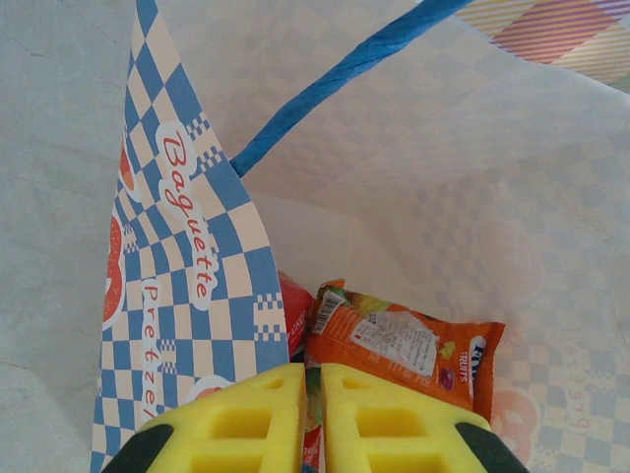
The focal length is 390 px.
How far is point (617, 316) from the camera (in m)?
0.236
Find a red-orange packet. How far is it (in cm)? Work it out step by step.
Pixel: (440, 359)
Edges: (309, 323), (492, 371)
Span in the image = √((492 − 309)² + (371 − 323)²) = 189 px
True span ≈ 13.9 cm
Depth = focal length × true span / span in the image = 390 × 13.9 / 189 = 28.7 cm
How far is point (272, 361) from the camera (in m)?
0.107
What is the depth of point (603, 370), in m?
0.241
